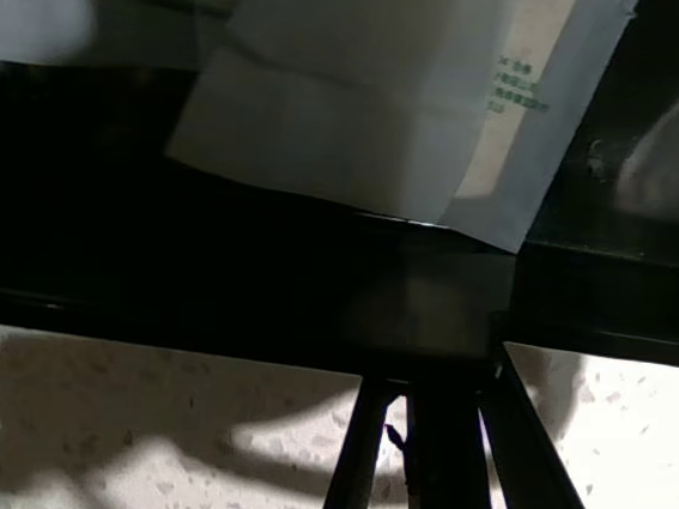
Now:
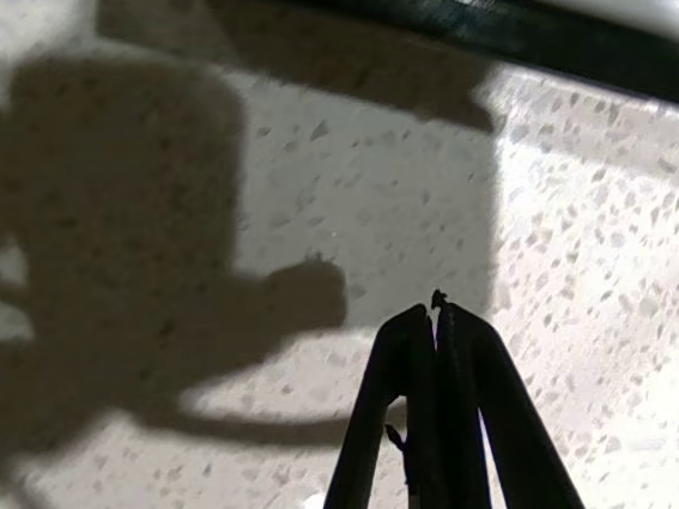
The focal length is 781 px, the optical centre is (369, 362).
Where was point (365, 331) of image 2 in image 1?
hidden
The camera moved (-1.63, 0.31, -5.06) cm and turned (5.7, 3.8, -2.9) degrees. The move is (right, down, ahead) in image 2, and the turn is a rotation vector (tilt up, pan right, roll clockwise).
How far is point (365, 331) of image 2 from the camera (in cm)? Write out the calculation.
In image 1: hidden, so can't triangulate
Estimated depth ~ 20.8 cm
